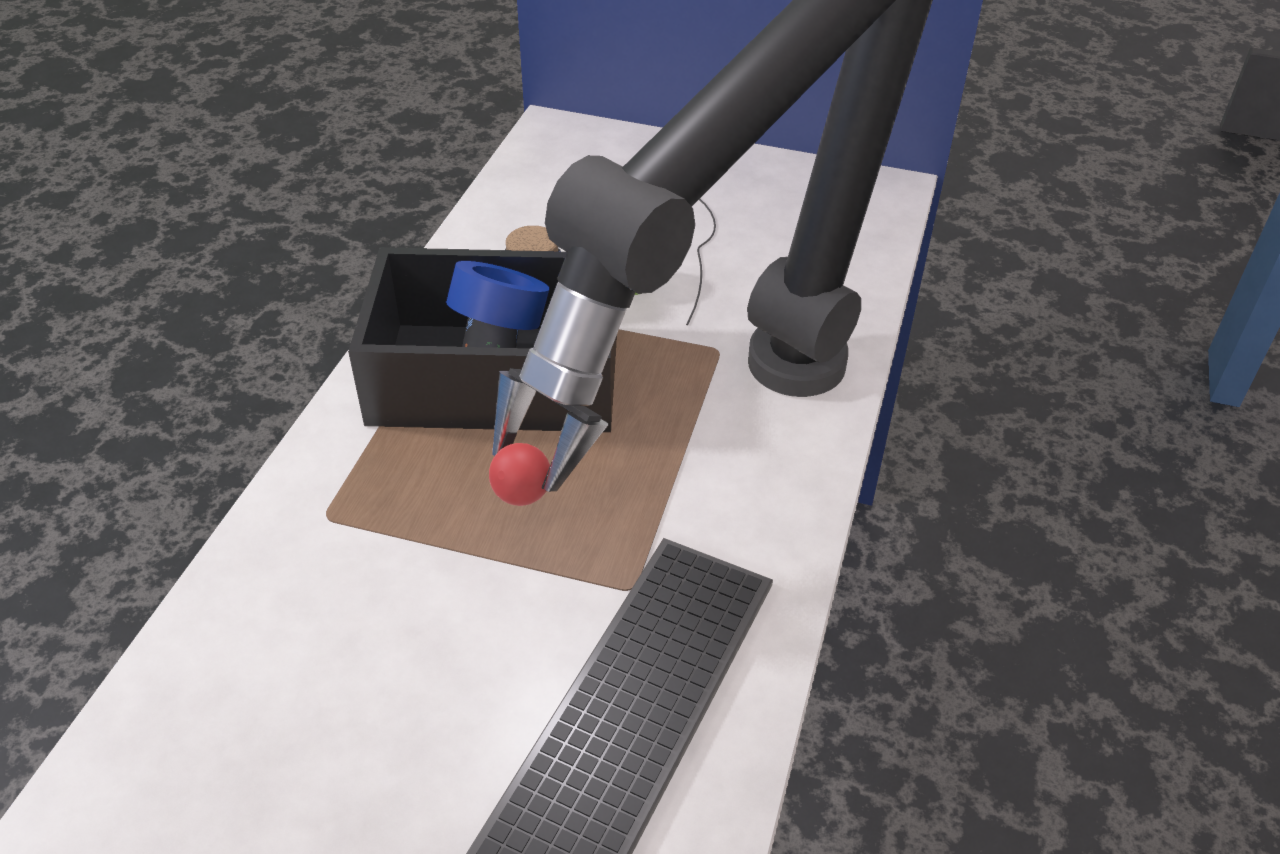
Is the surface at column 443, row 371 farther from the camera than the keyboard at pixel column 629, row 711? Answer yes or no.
yes
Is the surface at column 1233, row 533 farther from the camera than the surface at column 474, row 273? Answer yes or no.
yes
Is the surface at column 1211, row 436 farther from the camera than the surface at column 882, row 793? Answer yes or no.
yes
